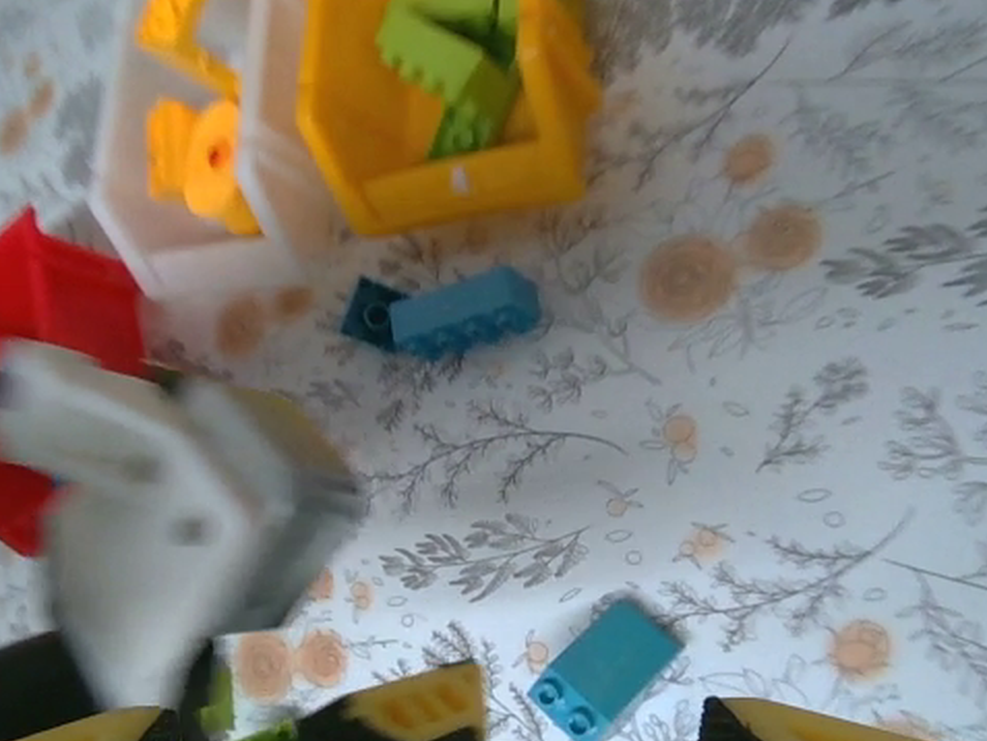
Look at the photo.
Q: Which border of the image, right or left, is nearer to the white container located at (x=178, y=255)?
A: left
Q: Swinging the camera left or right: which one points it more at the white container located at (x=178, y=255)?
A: left
